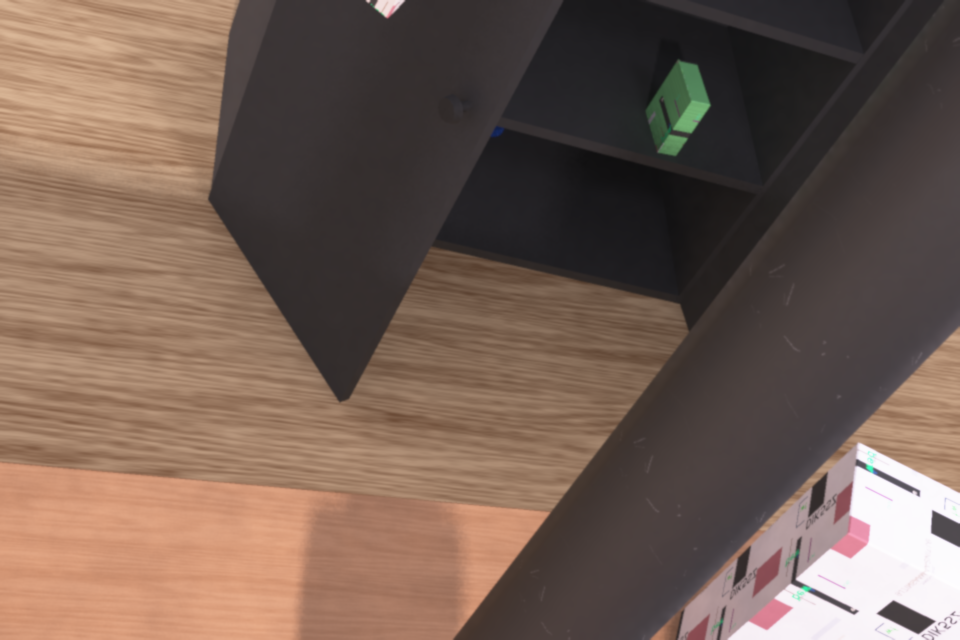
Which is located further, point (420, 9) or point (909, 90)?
point (420, 9)

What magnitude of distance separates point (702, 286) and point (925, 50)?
1.63 meters

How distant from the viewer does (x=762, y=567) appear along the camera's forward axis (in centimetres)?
81.7

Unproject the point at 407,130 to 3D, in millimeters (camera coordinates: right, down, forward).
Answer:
(-73, -192, 1432)

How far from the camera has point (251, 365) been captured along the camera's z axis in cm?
166.5

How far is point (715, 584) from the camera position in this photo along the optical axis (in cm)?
88.0

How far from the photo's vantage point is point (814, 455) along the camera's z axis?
1.352ft

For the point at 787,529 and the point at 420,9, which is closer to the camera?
the point at 787,529

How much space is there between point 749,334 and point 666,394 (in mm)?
45

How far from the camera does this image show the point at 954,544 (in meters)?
0.75

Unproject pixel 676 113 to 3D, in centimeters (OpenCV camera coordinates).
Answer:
(24.3, -25.5, 175.0)

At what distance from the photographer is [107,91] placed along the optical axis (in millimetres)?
1845

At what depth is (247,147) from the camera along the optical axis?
1684mm

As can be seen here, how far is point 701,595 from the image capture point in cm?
89.5

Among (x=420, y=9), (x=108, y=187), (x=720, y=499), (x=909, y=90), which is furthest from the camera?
(x=108, y=187)

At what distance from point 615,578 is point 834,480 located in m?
0.34

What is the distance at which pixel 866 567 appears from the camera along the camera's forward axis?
739 millimetres

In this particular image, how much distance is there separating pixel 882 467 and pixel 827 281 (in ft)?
1.40

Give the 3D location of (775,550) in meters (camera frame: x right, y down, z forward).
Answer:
(0.169, 0.132, 0.810)

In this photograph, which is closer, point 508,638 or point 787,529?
point 508,638

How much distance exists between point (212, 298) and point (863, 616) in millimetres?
1092

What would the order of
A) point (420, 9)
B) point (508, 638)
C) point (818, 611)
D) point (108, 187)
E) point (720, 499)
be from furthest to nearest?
point (108, 187), point (420, 9), point (818, 611), point (508, 638), point (720, 499)
